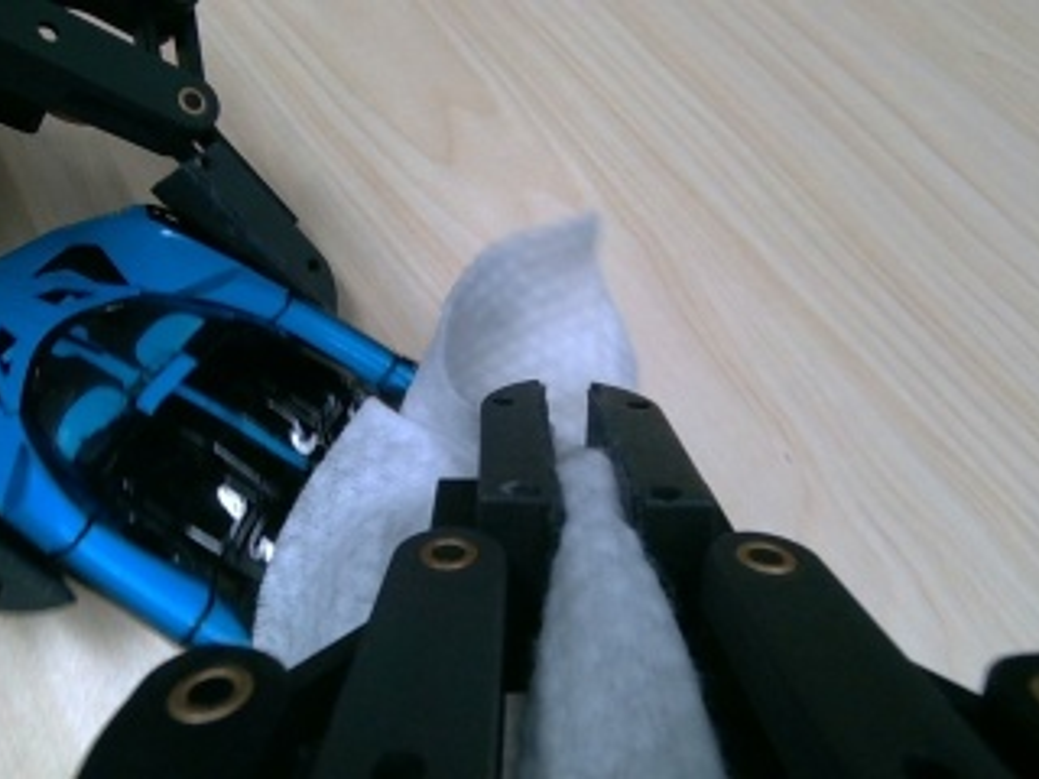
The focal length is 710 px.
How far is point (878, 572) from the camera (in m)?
0.149
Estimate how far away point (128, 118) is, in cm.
12.5
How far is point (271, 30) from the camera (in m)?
0.205
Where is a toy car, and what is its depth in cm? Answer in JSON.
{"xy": [128, 391], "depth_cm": 12.2}
